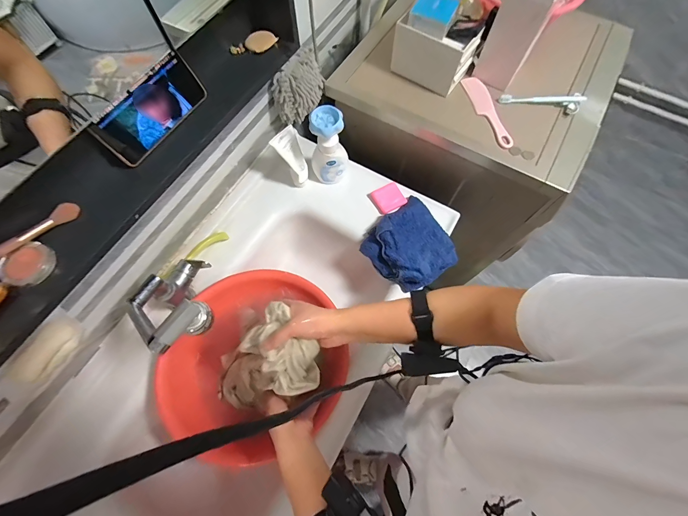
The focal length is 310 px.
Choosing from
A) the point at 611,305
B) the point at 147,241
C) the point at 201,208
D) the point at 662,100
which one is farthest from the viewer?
the point at 662,100

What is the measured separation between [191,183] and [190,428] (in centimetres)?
47.6

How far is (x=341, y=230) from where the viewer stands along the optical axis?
80.8 centimetres

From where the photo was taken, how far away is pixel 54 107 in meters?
0.581

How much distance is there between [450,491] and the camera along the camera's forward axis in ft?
0.996

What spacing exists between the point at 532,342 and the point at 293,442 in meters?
0.343

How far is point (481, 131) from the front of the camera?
27.28 inches

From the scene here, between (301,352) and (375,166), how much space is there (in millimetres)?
605

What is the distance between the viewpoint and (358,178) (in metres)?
0.785

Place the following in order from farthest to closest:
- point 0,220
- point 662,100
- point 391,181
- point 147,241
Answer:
1. point 662,100
2. point 391,181
3. point 147,241
4. point 0,220

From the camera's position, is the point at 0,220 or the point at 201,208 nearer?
the point at 0,220

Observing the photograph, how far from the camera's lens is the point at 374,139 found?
796 millimetres

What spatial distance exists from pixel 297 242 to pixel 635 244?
1.762m

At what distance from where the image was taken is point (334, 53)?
2.820 feet

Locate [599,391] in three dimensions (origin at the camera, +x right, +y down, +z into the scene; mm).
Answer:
(176, 92, 211)

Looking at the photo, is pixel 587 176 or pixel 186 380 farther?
pixel 587 176

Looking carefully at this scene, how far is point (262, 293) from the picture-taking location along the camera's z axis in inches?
28.21

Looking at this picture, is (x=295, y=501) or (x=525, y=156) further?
(x=525, y=156)

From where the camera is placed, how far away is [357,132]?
798mm

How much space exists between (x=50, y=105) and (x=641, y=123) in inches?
91.72

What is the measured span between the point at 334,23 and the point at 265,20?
0.377m

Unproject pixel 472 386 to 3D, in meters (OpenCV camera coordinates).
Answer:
(0.155, 0.154, 0.367)

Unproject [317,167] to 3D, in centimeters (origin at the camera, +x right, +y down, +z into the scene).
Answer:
(-6.4, -22.0, 74.5)
